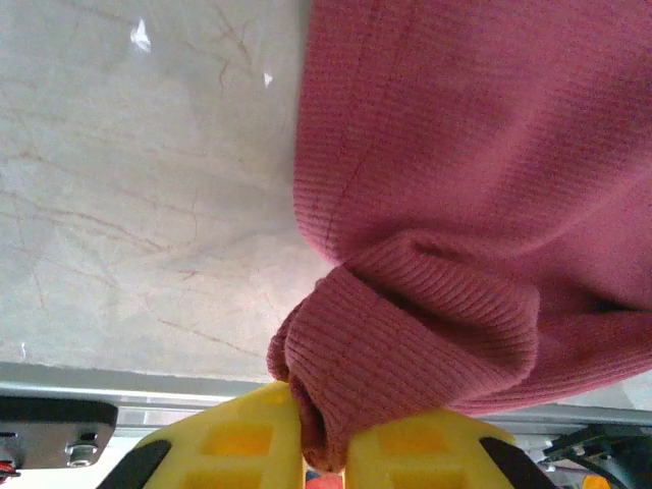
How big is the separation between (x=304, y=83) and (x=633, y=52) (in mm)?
66

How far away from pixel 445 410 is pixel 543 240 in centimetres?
5.6

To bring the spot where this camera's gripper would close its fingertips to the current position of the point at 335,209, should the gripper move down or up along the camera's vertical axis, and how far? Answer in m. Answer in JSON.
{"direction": "up", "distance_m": 0.043}

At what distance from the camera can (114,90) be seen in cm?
7.3

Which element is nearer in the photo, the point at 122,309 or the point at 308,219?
the point at 308,219

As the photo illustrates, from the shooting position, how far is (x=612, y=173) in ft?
0.304

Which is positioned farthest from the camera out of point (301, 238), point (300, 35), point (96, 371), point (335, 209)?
point (96, 371)

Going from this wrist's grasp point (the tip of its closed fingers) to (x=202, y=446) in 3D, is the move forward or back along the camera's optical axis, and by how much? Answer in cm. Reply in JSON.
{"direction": "back", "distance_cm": 3.1}

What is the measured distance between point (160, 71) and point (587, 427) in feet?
1.540

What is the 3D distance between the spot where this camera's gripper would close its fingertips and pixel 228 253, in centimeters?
4.7

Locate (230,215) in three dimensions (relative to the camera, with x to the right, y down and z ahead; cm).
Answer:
(-2.3, -0.8, 10.1)

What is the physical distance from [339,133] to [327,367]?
0.047m

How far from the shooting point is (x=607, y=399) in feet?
1.015

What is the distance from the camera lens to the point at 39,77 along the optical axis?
70 mm

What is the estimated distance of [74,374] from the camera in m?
0.154

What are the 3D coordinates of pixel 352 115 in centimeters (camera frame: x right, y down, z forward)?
(0.7, -2.7, 8.1)

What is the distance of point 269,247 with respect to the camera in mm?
113

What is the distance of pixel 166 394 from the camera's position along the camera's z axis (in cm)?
18.2

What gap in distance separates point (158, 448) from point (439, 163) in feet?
0.246

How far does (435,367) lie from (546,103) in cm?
6.1

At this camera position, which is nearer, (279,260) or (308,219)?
(308,219)

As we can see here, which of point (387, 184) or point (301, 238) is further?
point (301, 238)

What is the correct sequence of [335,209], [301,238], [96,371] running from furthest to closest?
1. [96,371]
2. [301,238]
3. [335,209]

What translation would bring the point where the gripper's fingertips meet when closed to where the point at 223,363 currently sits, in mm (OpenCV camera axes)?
(-41, 13, 72)

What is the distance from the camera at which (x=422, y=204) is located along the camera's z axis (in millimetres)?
91

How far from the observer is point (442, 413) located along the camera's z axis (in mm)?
71

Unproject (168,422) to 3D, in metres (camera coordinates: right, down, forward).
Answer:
(-0.080, 0.093, 0.209)
